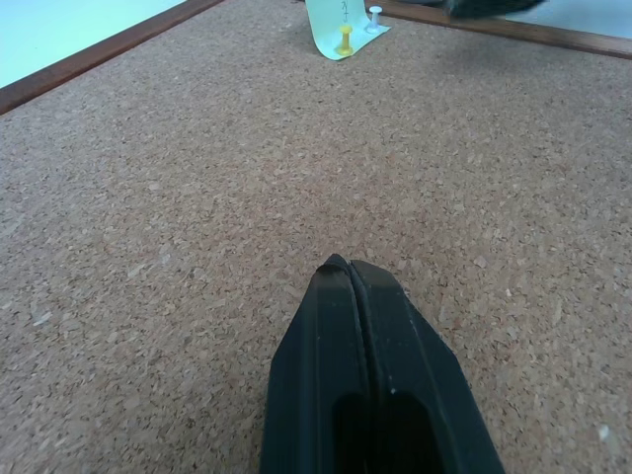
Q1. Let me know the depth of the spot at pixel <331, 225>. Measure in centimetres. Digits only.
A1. 12.3

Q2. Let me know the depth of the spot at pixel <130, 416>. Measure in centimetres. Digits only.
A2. 8.8

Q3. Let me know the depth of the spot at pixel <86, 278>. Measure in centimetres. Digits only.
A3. 11.2

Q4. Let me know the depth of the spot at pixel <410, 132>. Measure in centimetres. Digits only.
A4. 15.3

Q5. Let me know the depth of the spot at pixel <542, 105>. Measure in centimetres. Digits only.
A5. 16.4

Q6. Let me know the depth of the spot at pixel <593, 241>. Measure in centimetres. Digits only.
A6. 11.6

